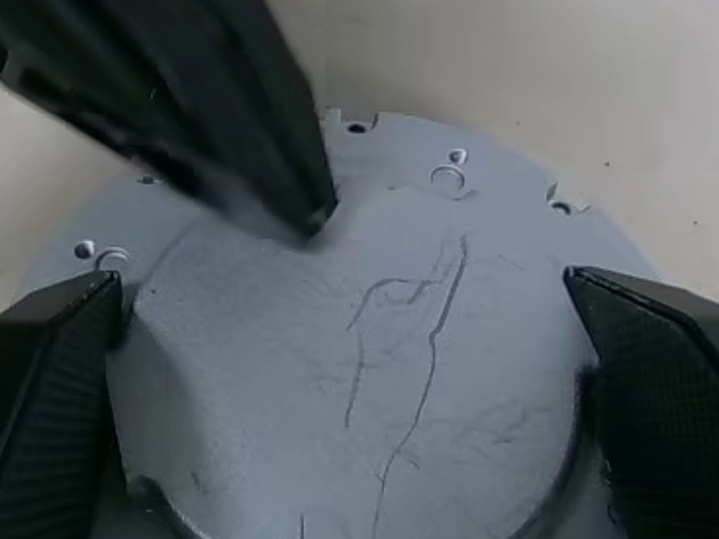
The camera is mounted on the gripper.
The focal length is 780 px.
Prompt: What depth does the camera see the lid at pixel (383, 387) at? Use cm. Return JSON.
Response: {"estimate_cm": 9.3}

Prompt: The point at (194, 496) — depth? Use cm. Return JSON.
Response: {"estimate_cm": 8.5}

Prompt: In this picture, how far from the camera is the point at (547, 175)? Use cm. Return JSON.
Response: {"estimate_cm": 11.5}

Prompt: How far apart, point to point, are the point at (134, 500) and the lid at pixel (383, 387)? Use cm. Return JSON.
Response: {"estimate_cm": 3.1}

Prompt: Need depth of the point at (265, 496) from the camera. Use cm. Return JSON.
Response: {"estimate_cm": 8.5}

